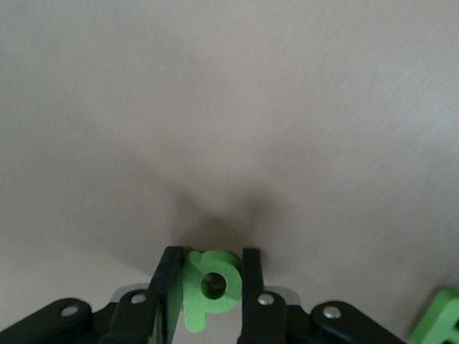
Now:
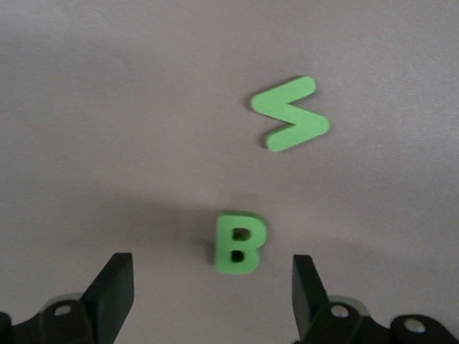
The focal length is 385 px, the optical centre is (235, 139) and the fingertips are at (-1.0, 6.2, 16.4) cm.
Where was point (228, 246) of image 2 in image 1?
[444, 333]
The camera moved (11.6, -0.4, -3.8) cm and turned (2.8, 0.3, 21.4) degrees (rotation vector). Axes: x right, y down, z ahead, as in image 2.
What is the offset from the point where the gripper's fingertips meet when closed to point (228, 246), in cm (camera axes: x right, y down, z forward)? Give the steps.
Same point in image 1: (444, 333)
Lens distortion: small
With the camera's turn undone = (444, 333) rotated by (-2.8, -0.3, -21.4) degrees = (507, 264)
Disparity in x = 507 - 228 = 279 px
Pixels from centre = 507 - 235 = 272 px
Depth = (focal length · move right - pixels from centre · move ahead) / disparity = (385 · 11.6 - 272 · (-3.8)) / 279 = (4466 - (-1033.6)) / 279 = 5499.6 / 279 = 19.7 cm
Right of the camera = (x - centre x) · depth / focal length = (228 - 235) · 19.7 / 385 = -0.4 cm
Down from the camera = (y - centre y) · depth / focal length = (246 - 139) · 19.7 / 385 = 5.5 cm
Offset = (right, down, depth) - fingertips = (-0.4, 5.5, 19.7) - (-1.0, 6.2, 16.4) = (0.6, -0.7, 3.3) cm
If I closed now, would that point be between the fingertips? no
